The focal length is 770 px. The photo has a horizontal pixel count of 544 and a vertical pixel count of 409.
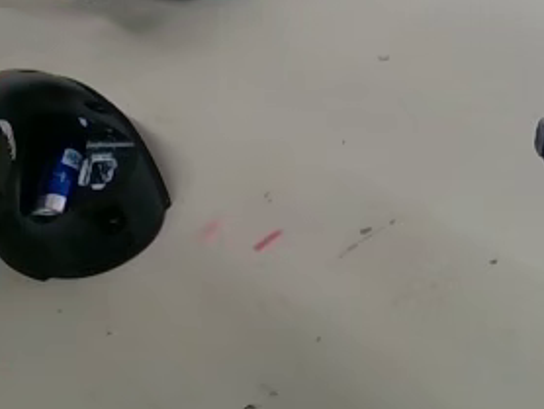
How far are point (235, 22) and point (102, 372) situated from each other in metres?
0.187

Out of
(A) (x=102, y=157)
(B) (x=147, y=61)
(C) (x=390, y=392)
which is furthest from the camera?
(B) (x=147, y=61)

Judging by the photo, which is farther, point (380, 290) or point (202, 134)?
point (202, 134)

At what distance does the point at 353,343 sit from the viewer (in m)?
0.216

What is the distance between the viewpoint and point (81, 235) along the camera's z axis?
0.230 metres

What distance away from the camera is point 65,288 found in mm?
230

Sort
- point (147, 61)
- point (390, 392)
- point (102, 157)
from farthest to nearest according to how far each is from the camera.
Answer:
point (147, 61) → point (102, 157) → point (390, 392)

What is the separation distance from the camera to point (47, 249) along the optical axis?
0.229 metres

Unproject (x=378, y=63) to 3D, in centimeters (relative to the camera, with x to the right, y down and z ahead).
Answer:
(4.3, -5.8, 31.5)

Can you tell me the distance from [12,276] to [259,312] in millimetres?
76

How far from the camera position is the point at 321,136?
0.281 m

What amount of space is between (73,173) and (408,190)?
0.359 ft

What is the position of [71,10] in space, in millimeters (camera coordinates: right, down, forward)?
(-97, -93, 353)

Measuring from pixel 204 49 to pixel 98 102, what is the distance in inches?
3.21

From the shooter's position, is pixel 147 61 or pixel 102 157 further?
pixel 147 61

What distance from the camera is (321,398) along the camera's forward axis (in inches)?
7.99

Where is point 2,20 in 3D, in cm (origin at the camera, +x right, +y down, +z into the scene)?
(-12.9, -8.7, 34.8)

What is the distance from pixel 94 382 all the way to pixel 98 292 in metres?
0.032

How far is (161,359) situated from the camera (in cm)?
21.2

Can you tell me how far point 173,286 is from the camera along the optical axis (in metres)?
0.231

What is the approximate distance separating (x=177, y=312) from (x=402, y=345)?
6.3 cm

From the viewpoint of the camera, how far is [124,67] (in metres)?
0.316
